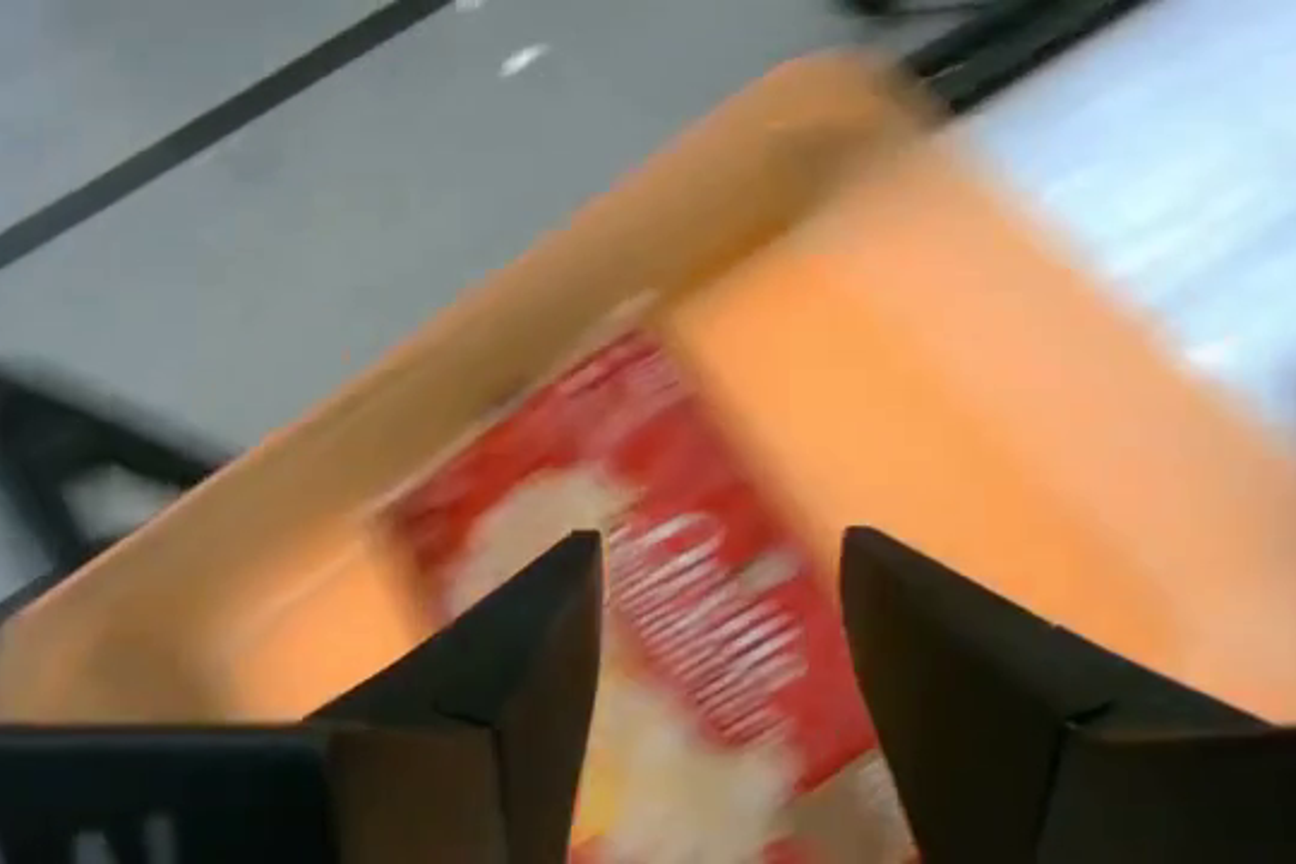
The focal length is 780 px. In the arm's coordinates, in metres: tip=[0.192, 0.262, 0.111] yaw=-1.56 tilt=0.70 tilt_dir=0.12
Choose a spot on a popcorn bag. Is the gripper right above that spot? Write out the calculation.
Popcorn bag: pixel (735, 771)
Spot straight below the gripper: (730, 644)
Gap right in the picture: about 0.001 m
Gap up in the picture: about -0.031 m
Picture right, in the arm's axes = (cos(yaw), sin(yaw)) = (cos(-1.56), sin(-1.56)) = (0.011, -1.000)
Picture up, in the arm's axes = (-sin(yaw), cos(yaw)) = (1.000, 0.011)
Move = gap right * picture right + gap up * picture up = 0.001 * (0.011, -1.000) + (-0.031) * (1.000, 0.011) = (-0.031, -0.001) m
Goal = tip + move = (0.192, 0.262) + (-0.031, -0.001) = (0.161, 0.261) m
Distance to move = sqrt((-0.031)^2 + (-0.001)^2) = 0.031 m
Lined up (within 0.02 m)? 0.031 >= 0.02, so no
